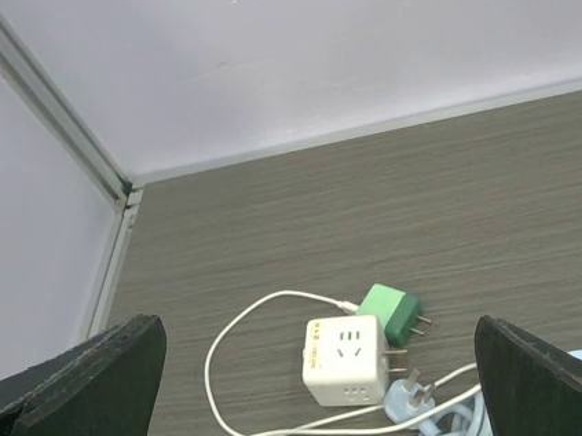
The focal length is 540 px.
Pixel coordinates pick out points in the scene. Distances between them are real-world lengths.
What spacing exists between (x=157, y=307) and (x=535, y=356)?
50.1 cm

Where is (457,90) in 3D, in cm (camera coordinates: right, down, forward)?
(19.6, -14.9, 63.3)

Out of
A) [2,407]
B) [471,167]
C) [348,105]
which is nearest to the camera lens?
[2,407]

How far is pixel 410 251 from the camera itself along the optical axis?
19.94 inches

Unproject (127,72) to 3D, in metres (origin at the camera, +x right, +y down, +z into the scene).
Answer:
(-0.184, -0.164, 0.640)

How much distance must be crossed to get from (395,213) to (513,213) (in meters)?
0.11

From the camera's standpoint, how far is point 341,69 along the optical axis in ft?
2.04

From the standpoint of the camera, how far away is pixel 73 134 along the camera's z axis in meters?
0.68

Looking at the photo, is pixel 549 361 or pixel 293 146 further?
pixel 293 146

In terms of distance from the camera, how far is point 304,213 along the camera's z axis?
0.58 m

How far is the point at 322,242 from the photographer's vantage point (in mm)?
549

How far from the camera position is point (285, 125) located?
684 millimetres

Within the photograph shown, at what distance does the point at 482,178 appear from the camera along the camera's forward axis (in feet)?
1.77

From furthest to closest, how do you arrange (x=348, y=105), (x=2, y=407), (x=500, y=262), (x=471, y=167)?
(x=348, y=105) → (x=471, y=167) → (x=500, y=262) → (x=2, y=407)

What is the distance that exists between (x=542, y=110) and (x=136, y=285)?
0.48 meters

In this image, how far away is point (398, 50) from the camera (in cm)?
60.2

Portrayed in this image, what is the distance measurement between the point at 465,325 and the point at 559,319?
74mm

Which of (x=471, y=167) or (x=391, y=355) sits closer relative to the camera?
(x=391, y=355)

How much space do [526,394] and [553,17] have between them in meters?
0.57

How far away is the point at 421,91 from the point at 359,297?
0.28 m

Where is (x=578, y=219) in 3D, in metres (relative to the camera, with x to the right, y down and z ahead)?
(0.260, 0.001, 0.469)

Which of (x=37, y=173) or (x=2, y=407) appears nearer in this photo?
(x=2, y=407)

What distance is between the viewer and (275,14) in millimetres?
582
